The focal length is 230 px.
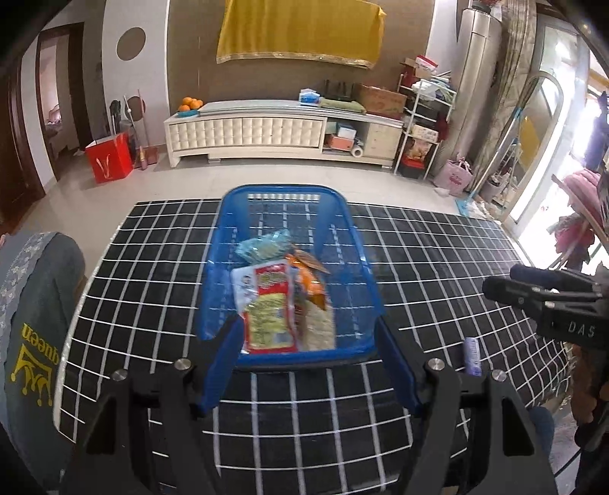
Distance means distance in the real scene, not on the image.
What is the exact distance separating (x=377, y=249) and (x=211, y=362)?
1.422 feet

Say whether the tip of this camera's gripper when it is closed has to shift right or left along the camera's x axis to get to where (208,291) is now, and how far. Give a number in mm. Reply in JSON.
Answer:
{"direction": "left", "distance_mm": 98}

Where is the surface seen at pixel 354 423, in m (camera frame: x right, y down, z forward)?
(0.060, 0.220, 0.243)

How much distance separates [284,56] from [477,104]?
1537 mm

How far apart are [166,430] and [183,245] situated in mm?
433

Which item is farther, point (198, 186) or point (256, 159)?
point (256, 159)

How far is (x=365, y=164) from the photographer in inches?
69.17

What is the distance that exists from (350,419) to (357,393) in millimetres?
39

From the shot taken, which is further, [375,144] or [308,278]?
[375,144]

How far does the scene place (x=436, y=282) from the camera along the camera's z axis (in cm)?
42.4

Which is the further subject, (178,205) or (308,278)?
(178,205)

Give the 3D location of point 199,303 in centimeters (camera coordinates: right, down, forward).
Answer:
(-17.5, 7.7, 33.9)

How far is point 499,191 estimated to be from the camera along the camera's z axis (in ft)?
5.583

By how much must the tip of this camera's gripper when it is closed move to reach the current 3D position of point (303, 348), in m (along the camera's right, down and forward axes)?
(-0.006, 0.084, 0.150)

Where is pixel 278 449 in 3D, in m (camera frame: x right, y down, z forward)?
(-0.038, 0.238, 0.211)

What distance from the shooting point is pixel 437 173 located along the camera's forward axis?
169.0cm

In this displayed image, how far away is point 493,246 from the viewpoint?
0.540 metres

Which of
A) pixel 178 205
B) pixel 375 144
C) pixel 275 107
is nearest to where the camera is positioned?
pixel 178 205

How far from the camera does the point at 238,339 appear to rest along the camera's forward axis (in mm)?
108

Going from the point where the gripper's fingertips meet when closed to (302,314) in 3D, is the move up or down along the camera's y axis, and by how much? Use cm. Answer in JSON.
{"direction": "down", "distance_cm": 4.2}

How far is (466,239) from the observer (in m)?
0.540

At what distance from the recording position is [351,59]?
1.257m

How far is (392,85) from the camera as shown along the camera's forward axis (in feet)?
4.841

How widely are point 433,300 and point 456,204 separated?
159.5 centimetres

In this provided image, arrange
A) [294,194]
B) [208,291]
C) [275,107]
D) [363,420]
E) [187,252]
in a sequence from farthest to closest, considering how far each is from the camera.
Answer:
[275,107]
[187,252]
[294,194]
[363,420]
[208,291]

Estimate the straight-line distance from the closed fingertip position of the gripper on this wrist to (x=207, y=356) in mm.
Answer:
65

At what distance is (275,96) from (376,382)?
1.910 meters
